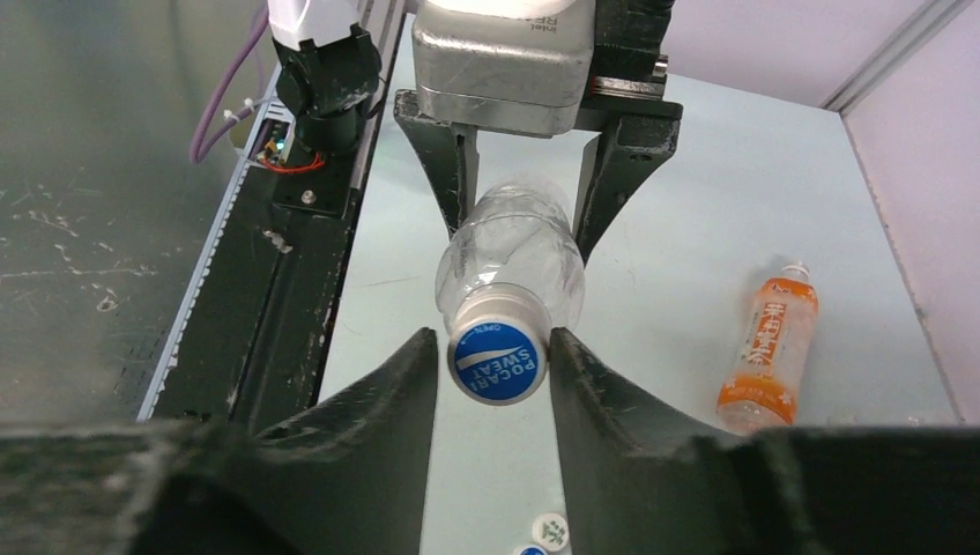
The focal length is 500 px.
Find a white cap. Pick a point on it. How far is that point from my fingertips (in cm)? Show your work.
Where the fingertips would meet: at (491, 338), depth: about 14.9 cm
White cap: at (502, 330), depth: about 13.7 cm
Ahead = object depth - fingertip depth = 13.7 - 14.9 = -1.2 cm
Right of the fingertips: about 0.3 cm
Down from the fingertips: about -0.4 cm
Total distance = sqrt(ahead^2 + right^2 + down^2) = sqrt((-1.2)^2 + 0.3^2 + (-0.4)^2) = 1.3 cm
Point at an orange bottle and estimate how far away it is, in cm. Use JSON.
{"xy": [761, 390], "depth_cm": 46.0}
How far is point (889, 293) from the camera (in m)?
0.642
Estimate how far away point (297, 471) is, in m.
0.045
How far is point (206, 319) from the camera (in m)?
0.441
